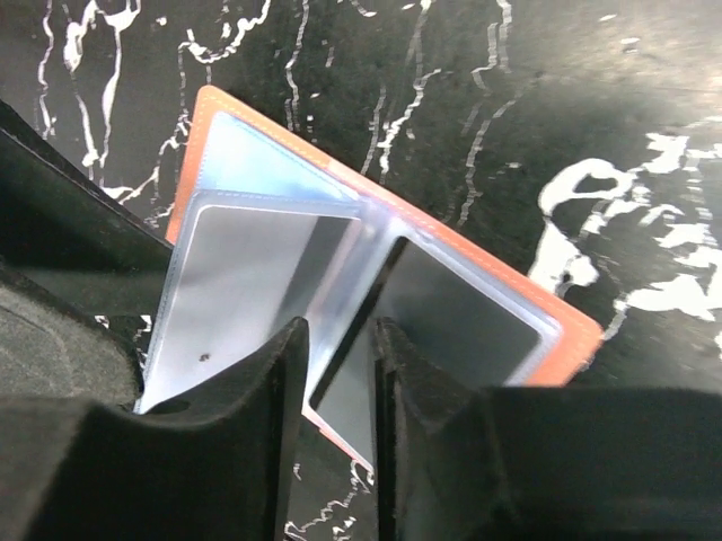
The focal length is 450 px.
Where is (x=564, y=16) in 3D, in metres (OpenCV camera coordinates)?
(0.051, -0.066, 0.111)

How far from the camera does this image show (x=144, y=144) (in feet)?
0.628

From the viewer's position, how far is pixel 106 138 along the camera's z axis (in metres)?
0.201

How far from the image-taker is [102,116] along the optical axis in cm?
19.9

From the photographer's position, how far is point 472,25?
121 mm

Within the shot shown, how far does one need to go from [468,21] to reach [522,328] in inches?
3.51

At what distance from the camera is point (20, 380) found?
0.270ft

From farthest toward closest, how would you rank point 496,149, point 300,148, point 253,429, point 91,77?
point 91,77
point 300,148
point 496,149
point 253,429

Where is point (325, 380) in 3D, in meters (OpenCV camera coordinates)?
(-0.014, 0.041, 0.172)

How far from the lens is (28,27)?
0.669 ft

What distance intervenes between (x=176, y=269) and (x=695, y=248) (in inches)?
5.29

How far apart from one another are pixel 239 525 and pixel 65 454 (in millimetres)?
47

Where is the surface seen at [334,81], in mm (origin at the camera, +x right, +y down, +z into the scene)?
(-9, -63, 144)

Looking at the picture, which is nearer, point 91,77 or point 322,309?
point 322,309

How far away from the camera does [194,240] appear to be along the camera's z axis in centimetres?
11.0

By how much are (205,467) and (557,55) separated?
12.3 cm

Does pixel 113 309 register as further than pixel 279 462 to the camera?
Yes

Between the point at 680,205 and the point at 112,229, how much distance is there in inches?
5.94

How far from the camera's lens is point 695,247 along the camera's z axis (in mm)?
113

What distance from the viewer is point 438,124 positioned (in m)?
0.133

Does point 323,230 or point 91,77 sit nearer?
point 323,230

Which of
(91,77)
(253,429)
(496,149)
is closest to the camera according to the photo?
(253,429)

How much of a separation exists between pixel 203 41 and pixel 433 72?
0.297ft
